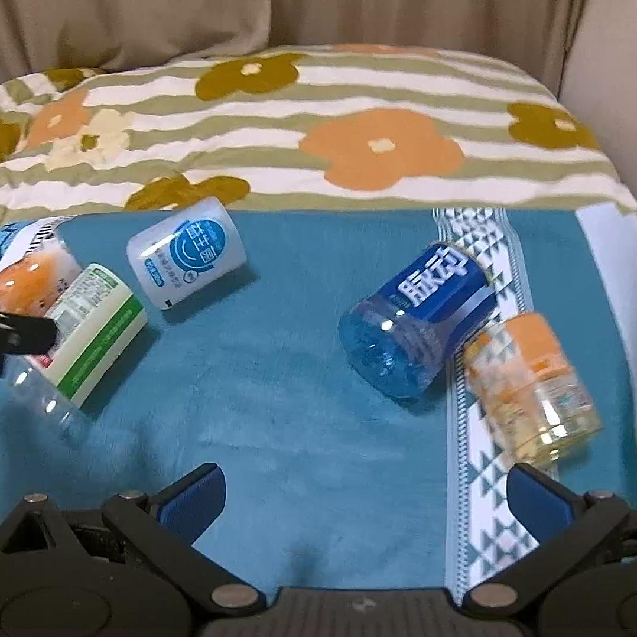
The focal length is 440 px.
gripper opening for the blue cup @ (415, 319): 55 mm
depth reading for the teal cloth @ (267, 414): 261 mm
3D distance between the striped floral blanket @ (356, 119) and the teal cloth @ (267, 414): 688 mm
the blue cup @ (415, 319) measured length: 97 mm
